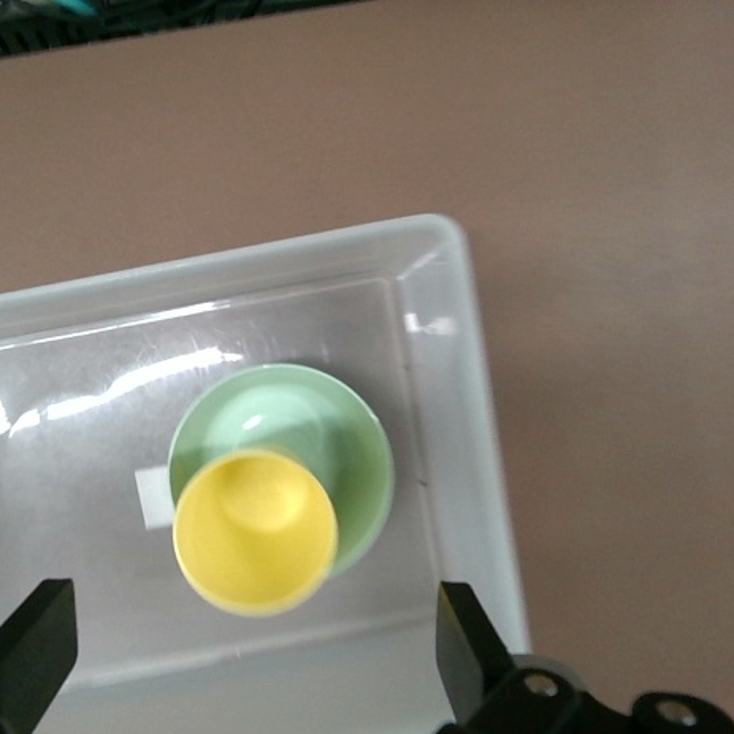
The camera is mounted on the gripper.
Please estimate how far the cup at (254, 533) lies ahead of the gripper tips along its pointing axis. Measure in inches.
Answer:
7.3in
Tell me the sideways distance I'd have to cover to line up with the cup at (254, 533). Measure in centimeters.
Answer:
left: 1.3cm
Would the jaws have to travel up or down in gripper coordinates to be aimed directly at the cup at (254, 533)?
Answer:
down
